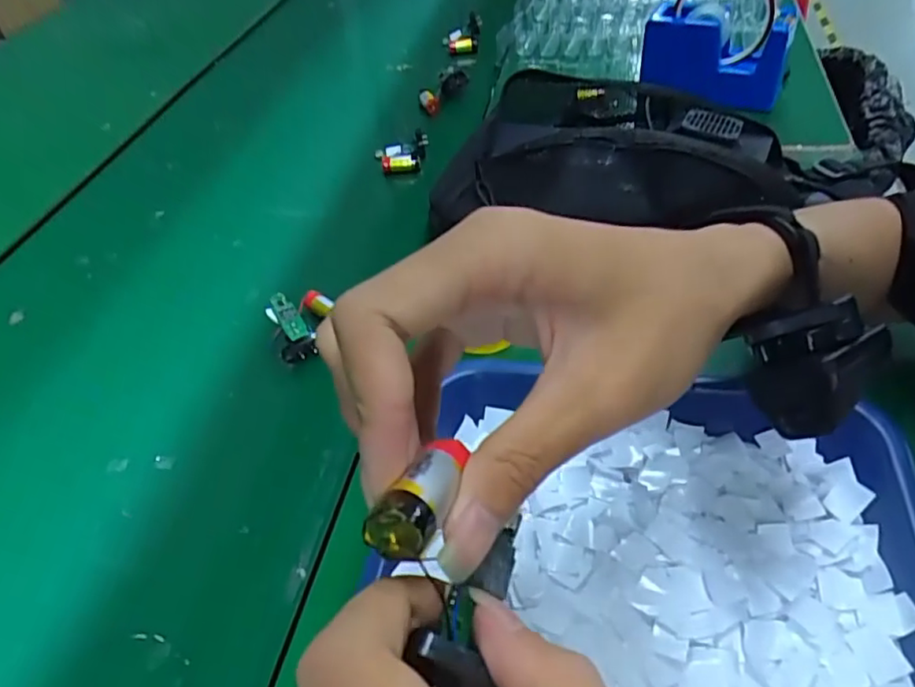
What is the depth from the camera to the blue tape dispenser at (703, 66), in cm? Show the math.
Edge pixels: (641, 55), (788, 55)
Physical size across the view ≈ 14.5 cm
Size in the image = 788 - 641 = 147 px
Focal length ≈ 600 px
Depth = focal length × physical size / size in the image = 600 × 14.5 / 147 = 59.2 cm
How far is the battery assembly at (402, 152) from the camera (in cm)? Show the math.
Edge pixels: (381, 168), (428, 143)
Physical size across the view ≈ 5.3 cm
Size in the image = √((428 - 381)² + (168 - 143)²) = 53 px
Depth = focal length × physical size / size in the image = 600 × 5.3 / 53 = 60.0 cm
